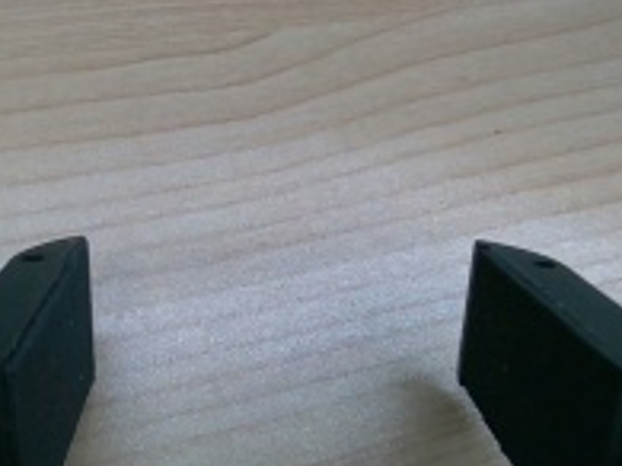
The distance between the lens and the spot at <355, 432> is 10.7 cm.
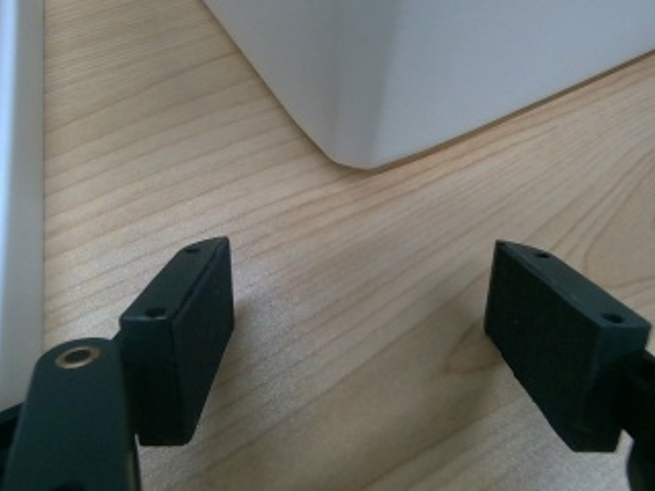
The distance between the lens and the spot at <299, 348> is 10.5 cm.
